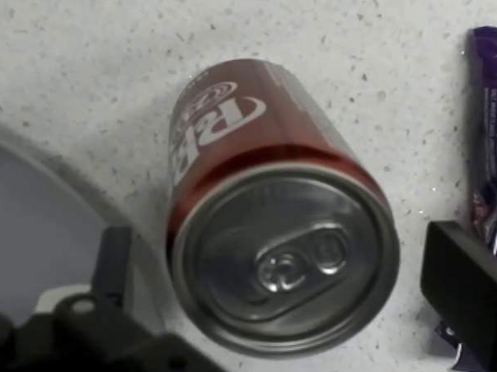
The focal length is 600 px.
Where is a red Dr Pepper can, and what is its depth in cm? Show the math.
Pixel: (280, 235)
Endpoints: (171, 207), (388, 207)
Size in the image = 388 − 171 = 217 px
Physical size ≈ 5.0 cm
Depth = focal length × physical size ÷ size in the image = 600 × 5.0 ÷ 217 = 13.8 cm
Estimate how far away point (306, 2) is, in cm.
21.8
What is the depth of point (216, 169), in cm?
14.2
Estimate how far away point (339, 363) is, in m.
0.285
